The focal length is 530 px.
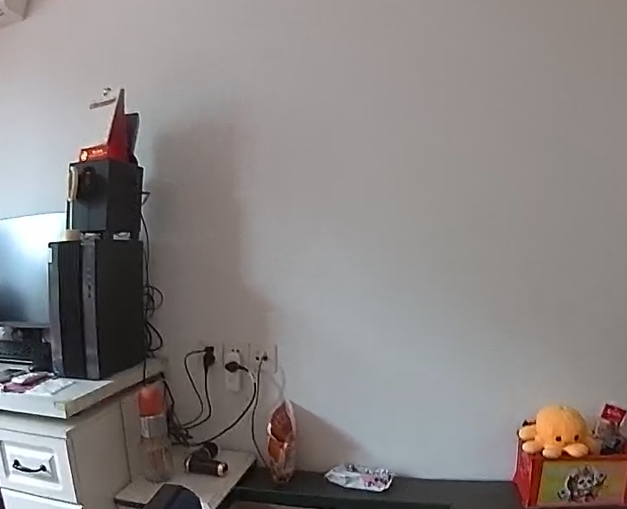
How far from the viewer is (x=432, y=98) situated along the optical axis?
1.515 metres

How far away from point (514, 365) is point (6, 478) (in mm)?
1465

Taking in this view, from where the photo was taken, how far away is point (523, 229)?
1449 millimetres

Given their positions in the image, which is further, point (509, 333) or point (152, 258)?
point (152, 258)

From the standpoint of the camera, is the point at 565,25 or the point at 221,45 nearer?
the point at 565,25

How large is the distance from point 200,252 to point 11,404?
730 mm

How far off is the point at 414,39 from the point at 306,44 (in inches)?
13.05

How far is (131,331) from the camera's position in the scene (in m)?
1.503

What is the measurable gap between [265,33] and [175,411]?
1.231m

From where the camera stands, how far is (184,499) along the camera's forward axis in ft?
0.319

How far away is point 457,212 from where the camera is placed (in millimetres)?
1488

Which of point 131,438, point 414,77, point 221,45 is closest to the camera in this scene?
point 131,438

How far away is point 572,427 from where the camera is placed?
1.214 metres

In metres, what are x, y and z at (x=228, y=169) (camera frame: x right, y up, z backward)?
(-0.265, 0.263, -1.625)

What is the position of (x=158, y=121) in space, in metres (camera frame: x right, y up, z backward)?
(-0.520, 0.446, -1.684)

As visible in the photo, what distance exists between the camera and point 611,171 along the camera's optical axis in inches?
55.25

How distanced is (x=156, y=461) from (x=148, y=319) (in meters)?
0.480

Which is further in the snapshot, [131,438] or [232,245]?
[232,245]

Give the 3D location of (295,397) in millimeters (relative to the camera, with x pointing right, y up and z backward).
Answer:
(-61, -423, -1563)

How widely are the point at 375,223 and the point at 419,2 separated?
2.390ft

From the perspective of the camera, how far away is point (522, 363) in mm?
1436

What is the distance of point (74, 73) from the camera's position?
1773 millimetres

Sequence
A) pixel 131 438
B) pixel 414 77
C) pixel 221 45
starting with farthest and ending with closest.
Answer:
pixel 221 45
pixel 414 77
pixel 131 438
